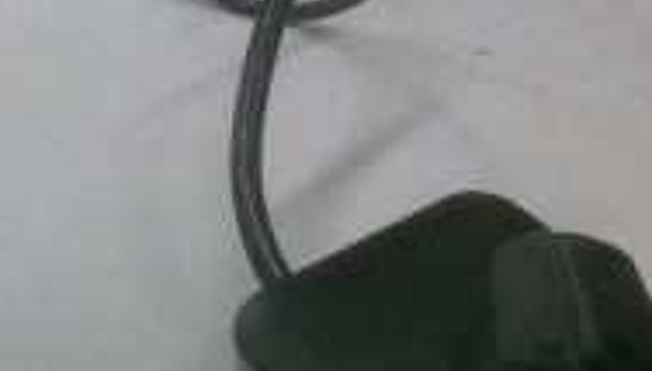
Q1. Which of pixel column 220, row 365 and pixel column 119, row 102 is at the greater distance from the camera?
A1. My answer is pixel column 119, row 102.

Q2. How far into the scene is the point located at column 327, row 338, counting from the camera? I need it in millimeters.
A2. About 111 mm.

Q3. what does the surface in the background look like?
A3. it's a plain, pale whitish-grey surface with a few faint marks.

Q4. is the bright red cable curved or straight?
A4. the cable is curved, but it's dark grey or black rather than red.

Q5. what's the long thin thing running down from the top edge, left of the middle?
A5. it looks like a dark cable or cord.

